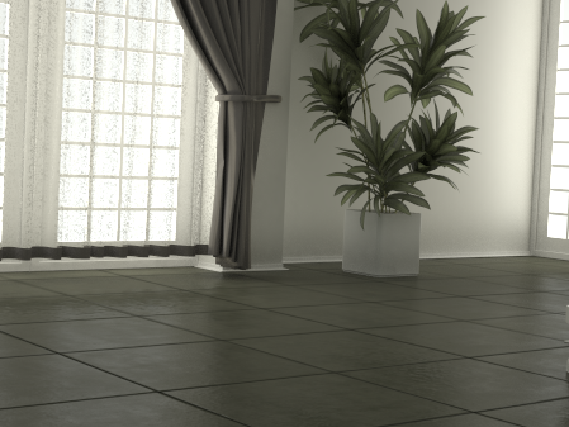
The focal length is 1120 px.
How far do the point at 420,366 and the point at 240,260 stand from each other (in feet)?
7.48

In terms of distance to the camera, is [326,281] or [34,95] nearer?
[34,95]

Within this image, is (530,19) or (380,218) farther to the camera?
(530,19)

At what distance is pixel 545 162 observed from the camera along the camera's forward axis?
794cm

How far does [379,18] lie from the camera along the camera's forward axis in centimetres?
600

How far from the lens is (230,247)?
571 centimetres

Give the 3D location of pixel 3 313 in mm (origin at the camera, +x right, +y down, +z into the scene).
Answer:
(-1067, 380, 4294)

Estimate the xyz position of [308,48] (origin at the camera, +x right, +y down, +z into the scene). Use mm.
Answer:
(146, -990, 6715)

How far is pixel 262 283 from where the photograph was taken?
222 inches

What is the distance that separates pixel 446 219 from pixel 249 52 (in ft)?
7.60

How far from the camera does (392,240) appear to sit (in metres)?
6.18

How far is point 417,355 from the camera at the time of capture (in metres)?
3.77

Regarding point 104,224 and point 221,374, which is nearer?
point 221,374

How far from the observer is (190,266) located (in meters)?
6.26

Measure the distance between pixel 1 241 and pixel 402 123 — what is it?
2123 mm

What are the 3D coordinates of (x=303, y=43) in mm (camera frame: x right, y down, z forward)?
(115, -1016, 6692)

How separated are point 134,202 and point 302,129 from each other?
1.41 metres

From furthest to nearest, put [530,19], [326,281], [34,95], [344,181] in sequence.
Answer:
[530,19], [344,181], [326,281], [34,95]

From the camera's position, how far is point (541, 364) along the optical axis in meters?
3.70

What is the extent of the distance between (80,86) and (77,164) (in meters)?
0.37

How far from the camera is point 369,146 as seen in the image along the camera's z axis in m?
6.09

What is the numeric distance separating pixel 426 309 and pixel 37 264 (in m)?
2.05

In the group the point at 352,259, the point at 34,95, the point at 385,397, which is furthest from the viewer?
the point at 352,259
